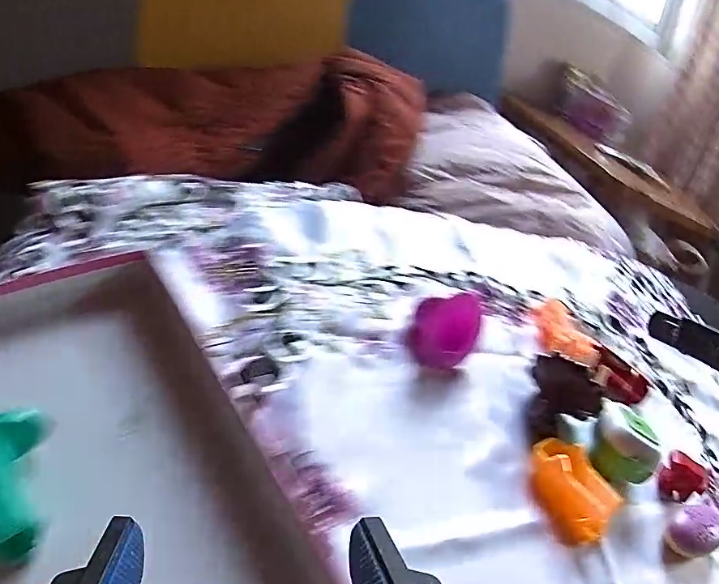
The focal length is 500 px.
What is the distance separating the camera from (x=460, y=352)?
0.35 m

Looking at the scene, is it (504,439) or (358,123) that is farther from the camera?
(358,123)

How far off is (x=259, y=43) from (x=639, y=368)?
0.80 meters

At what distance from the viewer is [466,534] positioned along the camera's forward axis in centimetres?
24.5

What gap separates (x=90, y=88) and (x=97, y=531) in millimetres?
702

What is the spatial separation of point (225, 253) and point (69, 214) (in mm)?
135

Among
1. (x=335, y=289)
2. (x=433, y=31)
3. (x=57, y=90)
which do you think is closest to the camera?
(x=335, y=289)

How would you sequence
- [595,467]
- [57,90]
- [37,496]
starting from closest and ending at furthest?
[37,496], [595,467], [57,90]

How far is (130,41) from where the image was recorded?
76.9 cm

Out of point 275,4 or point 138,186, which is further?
point 275,4

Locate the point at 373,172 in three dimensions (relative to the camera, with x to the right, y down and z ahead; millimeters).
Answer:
(24, -168, 692)

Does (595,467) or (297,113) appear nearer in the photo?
(595,467)

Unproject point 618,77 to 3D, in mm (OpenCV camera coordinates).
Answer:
(906, -756, 1421)

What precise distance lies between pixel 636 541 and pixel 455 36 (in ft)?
3.22

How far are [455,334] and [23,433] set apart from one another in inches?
10.84

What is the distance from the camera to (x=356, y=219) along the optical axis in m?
0.48

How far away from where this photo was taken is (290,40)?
2.828ft

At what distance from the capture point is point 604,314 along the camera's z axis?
0.51 metres

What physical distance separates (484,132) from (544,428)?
0.61 m

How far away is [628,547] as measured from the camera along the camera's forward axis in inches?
10.72

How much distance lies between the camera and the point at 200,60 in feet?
2.71

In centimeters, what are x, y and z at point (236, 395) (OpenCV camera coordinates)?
(-6.0, 5.0, 23.4)

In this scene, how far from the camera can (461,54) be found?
982 millimetres
